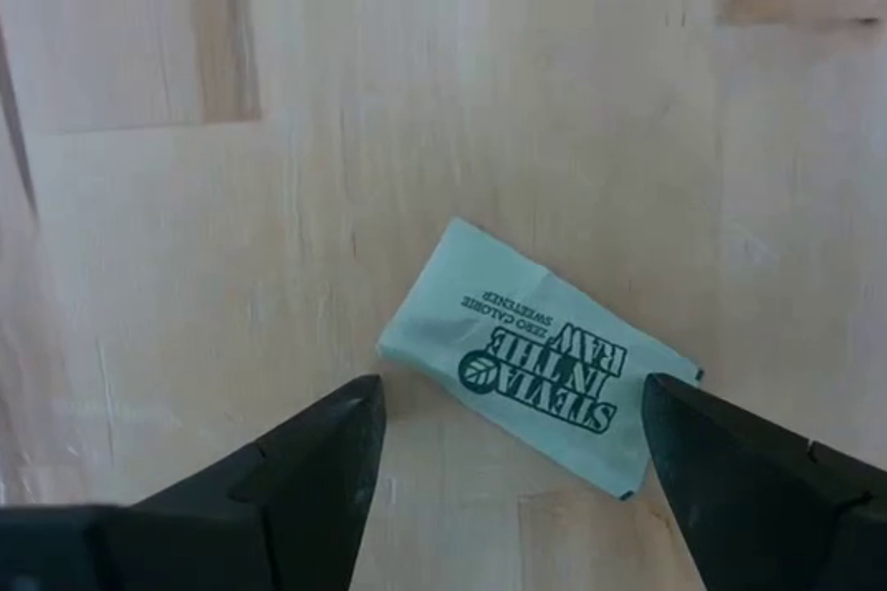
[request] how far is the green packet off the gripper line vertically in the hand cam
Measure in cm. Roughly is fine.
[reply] Shift 1 cm up to line up.
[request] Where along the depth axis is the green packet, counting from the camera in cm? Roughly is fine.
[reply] 10 cm.
